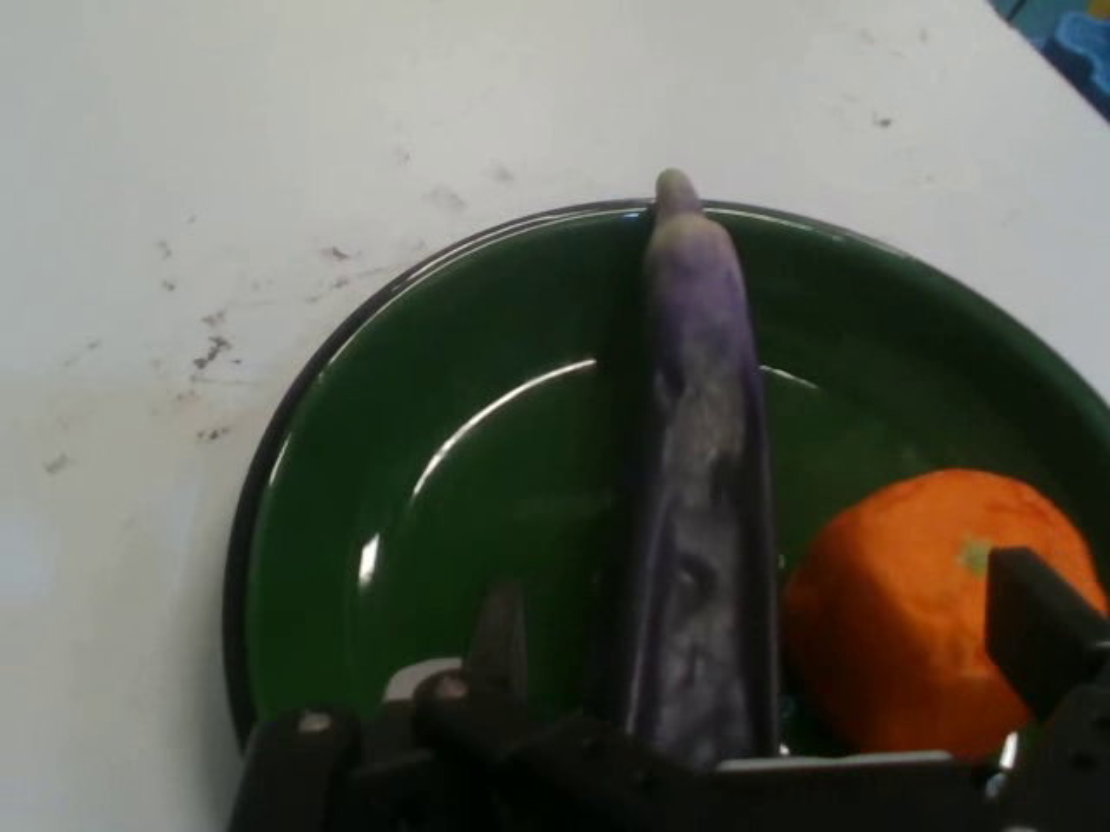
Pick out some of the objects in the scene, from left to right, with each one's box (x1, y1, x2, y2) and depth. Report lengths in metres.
- green plate: [224, 201, 1110, 738], 0.280 m
- purple eggplant: [602, 170, 779, 770], 0.211 m
- orange fruit: [782, 470, 1107, 756], 0.218 m

